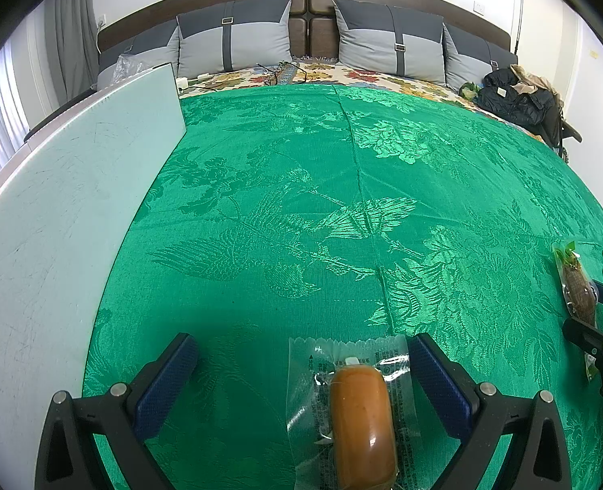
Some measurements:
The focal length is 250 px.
### Let me know how far beyond point (x=376, y=204) point (x=491, y=178) sits along the viewing direction. Report lengths in centimetres. Roughly is fine.
The gap is 4 cm.

### What is the distance between point (x=264, y=407) and point (x=172, y=153), measured point to point (centimetres)? Roughly is fine.
Roughly 26 cm.

### Judging by depth only, is point (x=341, y=300) nearer to the viewer than point (x=290, y=188)?
yes

### Find the depth of point (x=382, y=185). Report lengths in centimetres. Roughly is fine.
The depth is 19 cm.

### Estimate the true distance between point (x=290, y=188) and point (x=376, y=204). Report lengths in centimetres. Roughly is fine.
Close to 7 cm.

